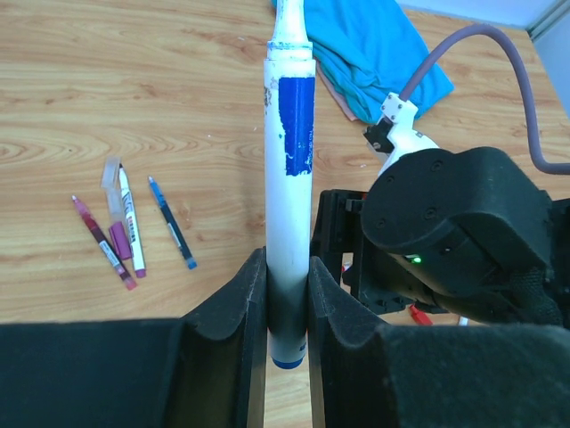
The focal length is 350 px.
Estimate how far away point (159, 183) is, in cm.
41.3
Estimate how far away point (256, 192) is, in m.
0.446
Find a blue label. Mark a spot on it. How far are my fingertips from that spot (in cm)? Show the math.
Where the fingertips would meet: pixel (288, 260), depth ≈ 14.9 cm
Blue label: pixel (297, 125), depth ≈ 9.8 cm
Forward = object depth − fingertip depth = 9.8 − 14.9 = -5.1 cm
Right of the fingertips ≈ 0.3 cm
Down from the fingertips ≈ -4.4 cm
Total distance = √(forward² + right² + down²) = √((-5.1)² + 0.3² + (-4.4)²) = 6.7 cm
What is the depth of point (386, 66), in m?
0.574
